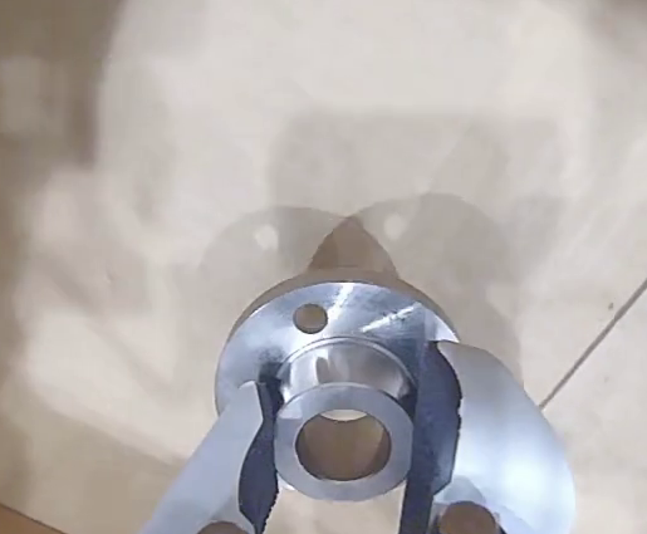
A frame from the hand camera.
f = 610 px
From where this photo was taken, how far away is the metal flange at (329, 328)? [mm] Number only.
125
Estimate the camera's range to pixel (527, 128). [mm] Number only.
151
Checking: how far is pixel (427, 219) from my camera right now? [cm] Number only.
15.9
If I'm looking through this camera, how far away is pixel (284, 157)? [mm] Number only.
158
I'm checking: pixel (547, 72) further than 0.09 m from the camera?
yes
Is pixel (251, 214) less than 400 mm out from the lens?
yes
